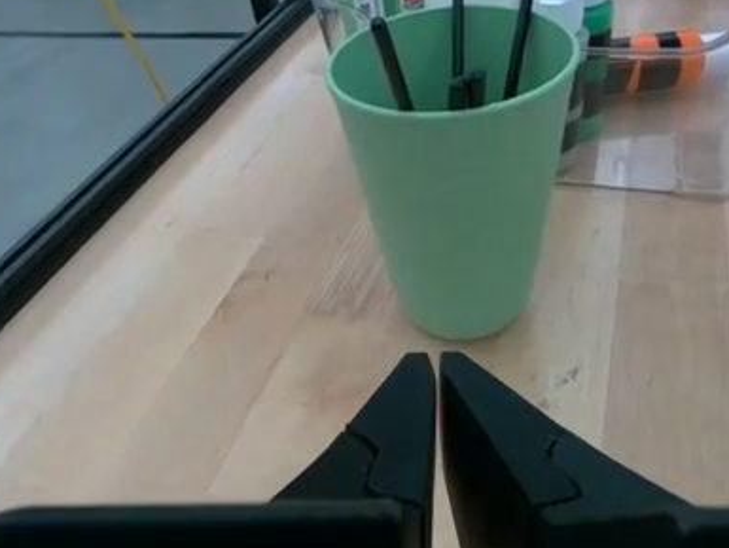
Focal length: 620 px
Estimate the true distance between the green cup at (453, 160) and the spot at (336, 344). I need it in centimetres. 12.3
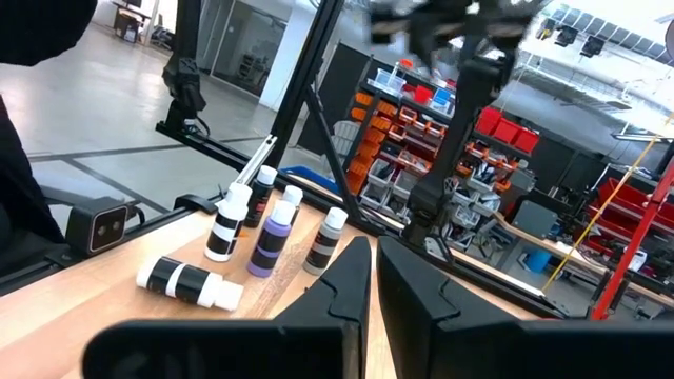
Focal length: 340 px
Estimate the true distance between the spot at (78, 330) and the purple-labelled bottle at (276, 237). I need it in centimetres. 20.7
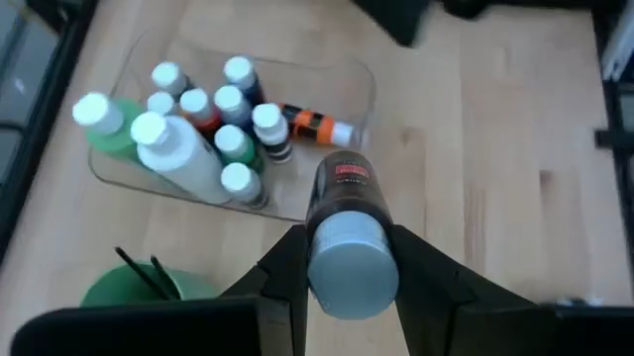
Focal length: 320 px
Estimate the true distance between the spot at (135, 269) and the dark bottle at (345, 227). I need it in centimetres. 22.6
